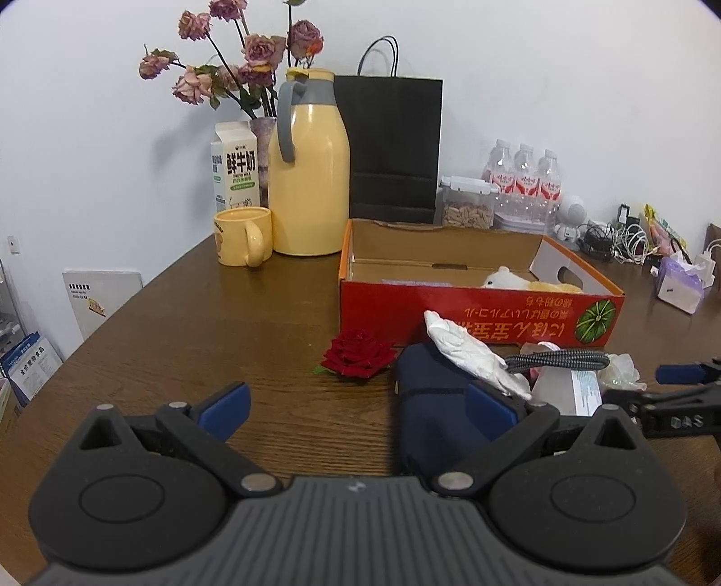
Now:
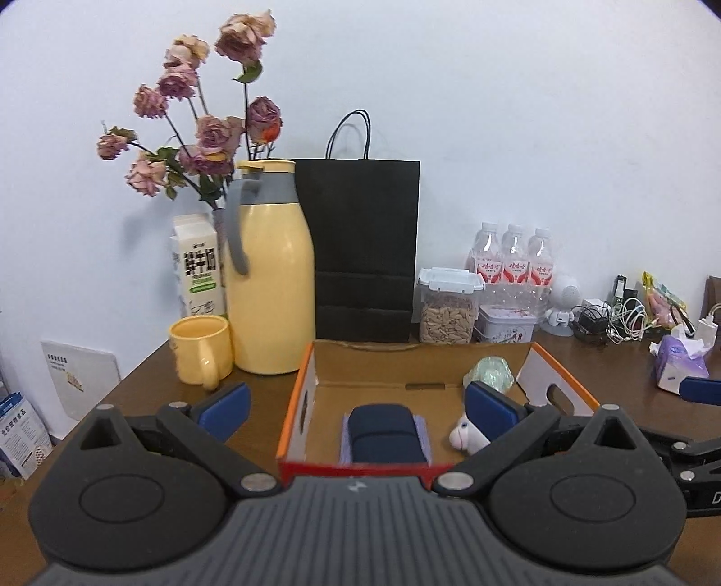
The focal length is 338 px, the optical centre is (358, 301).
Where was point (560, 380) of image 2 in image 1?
[570, 263]
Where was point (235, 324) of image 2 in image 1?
[277, 211]
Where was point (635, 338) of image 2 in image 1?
[637, 262]
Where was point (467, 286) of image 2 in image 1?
[484, 188]
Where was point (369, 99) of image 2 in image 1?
[394, 29]
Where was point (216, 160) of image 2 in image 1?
[261, 71]
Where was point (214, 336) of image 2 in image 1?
[261, 219]
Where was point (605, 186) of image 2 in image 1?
[610, 121]
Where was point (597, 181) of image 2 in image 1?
[602, 116]
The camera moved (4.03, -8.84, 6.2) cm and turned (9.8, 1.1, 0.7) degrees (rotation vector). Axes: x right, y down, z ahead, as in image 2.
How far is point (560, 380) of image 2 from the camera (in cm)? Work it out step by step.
Same point in image 1: (570, 263)
Lens distortion: too large to triangulate
Estimated depth ≈ 37.0 cm
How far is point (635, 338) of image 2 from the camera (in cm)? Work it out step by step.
Same point in image 1: (637, 262)
Lens distortion: too large to triangulate
Estimated depth ≈ 61.9 cm
